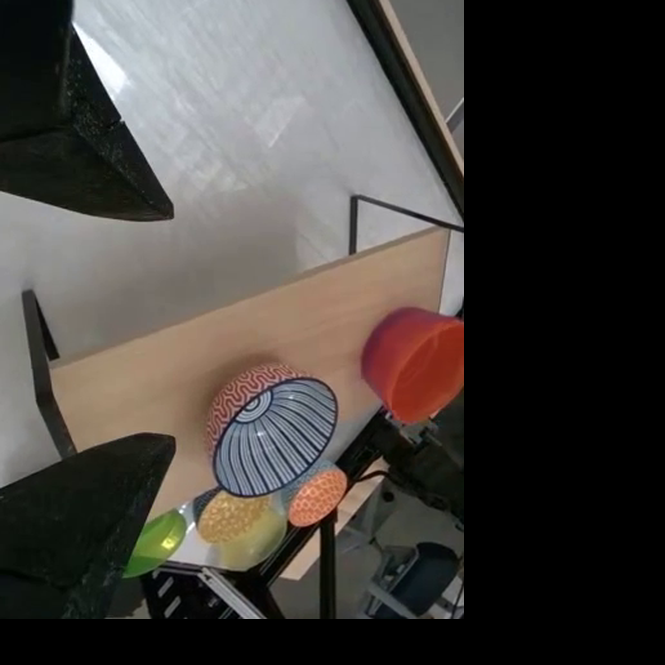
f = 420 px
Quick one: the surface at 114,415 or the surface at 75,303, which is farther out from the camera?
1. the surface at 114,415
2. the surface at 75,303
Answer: 2
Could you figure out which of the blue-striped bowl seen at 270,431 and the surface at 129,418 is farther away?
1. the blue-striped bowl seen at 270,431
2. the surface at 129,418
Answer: 1
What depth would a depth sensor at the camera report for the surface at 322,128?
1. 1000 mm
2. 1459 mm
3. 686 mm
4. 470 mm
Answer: 4
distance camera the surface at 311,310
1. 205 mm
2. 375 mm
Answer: 2
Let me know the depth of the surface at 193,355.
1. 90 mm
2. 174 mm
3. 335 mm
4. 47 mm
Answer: 3
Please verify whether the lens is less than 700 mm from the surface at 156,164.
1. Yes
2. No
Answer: 1
